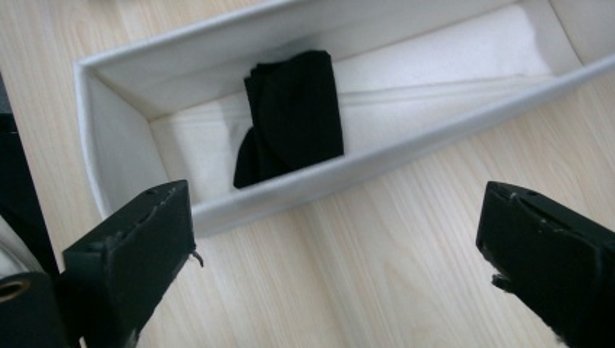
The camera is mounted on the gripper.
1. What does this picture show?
It shows a gripper's view of an open white box holding a folded black cloth on a light wood-grain surface.
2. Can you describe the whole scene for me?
A long, open white box sits on a light wood-grain surface, with a folded black piece of fabric inside it. Two dark gripper fingers reach in from the lower left and lower right. Some dark and pale material is partly visible at the left edge.
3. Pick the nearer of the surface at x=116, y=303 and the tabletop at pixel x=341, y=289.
The surface at x=116, y=303
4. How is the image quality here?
The picture is a little soft and grainy, but the main things are easy to make out.
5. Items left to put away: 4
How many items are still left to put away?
There are 4 items left to put away.
